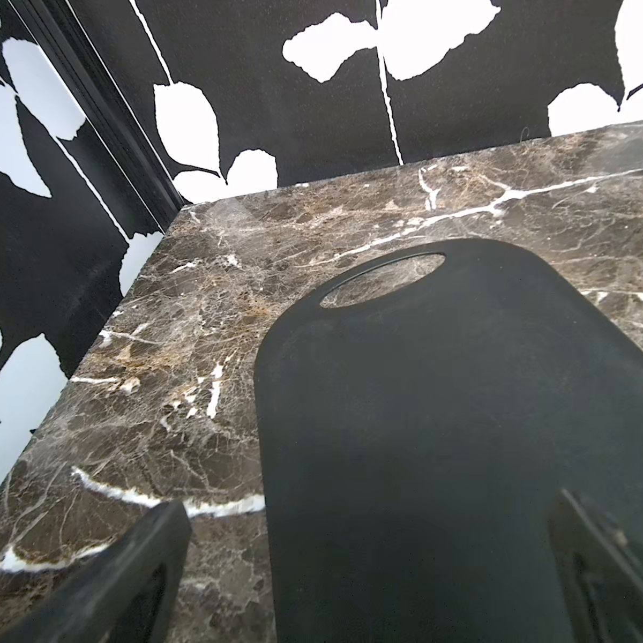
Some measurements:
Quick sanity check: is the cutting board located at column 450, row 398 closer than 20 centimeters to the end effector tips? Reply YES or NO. YES
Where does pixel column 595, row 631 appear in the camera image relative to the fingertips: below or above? below
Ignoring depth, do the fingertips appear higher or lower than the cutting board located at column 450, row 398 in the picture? lower
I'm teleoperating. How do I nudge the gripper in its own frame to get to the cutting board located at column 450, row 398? right by 4.9 centimeters, down by 4.1 centimeters, forward by 9.6 centimeters
